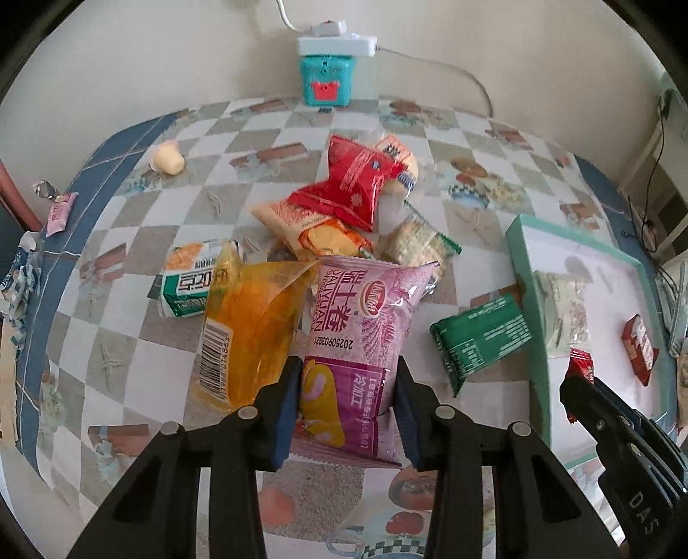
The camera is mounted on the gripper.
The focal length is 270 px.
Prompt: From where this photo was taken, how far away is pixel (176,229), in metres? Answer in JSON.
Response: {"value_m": 0.227}

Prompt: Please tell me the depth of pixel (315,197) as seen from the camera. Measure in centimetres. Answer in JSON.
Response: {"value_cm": 19.2}

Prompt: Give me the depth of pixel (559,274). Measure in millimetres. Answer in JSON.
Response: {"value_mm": 195}

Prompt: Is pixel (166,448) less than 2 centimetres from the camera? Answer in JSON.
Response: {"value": false}

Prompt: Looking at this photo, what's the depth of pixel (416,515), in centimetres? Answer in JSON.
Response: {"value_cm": 12.8}

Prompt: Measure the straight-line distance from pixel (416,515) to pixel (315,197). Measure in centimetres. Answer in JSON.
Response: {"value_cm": 24.4}

